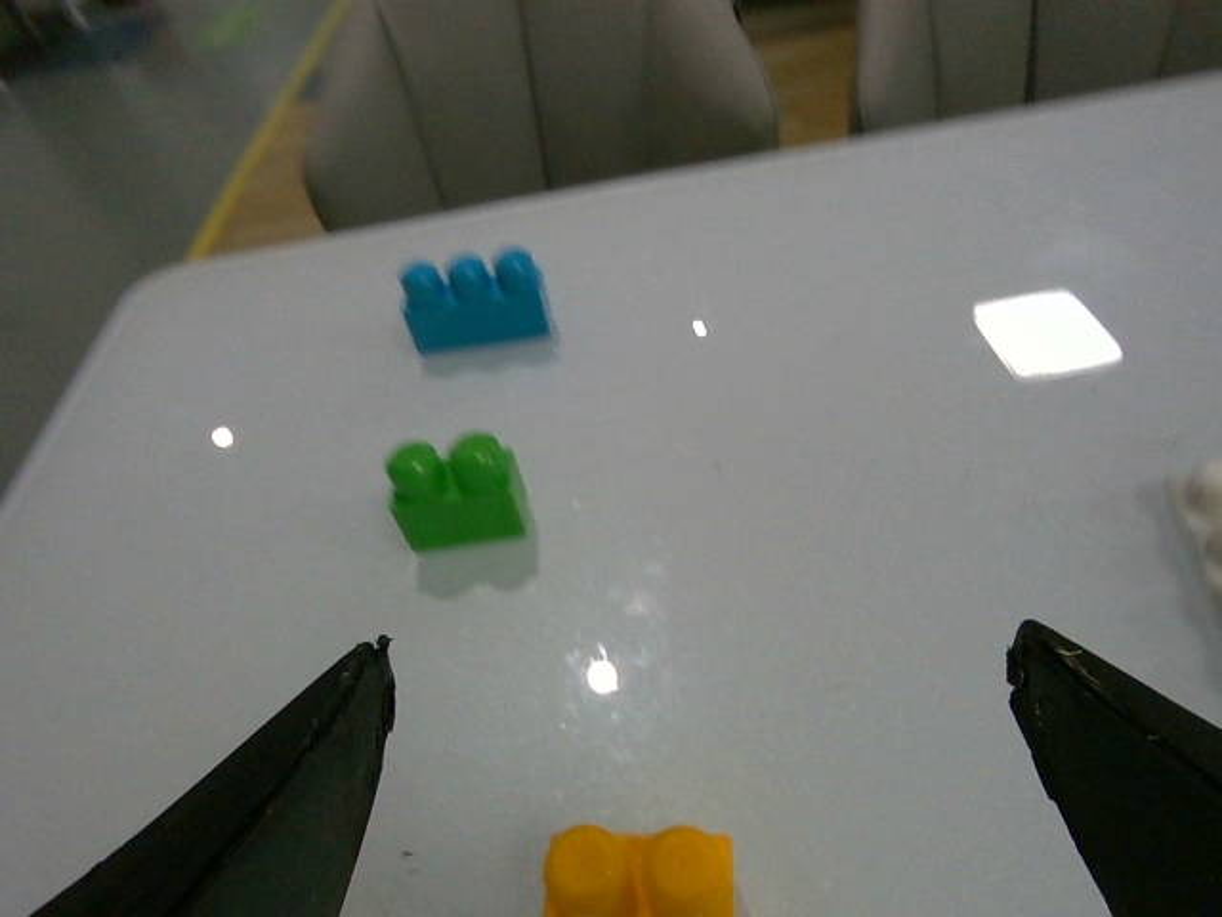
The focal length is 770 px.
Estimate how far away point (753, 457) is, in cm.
43.7
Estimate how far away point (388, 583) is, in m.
0.407
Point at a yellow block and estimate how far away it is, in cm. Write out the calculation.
Position in the image: (640, 870)
Edges: (545, 871), (734, 871)
Size in the image = 734 - 545 = 189 px
Physical size ≈ 6.1 cm
Distance from the camera = focal length · physical size / size in the image = 770 · 6.1 / 189 = 24.9 cm
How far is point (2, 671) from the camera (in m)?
0.406
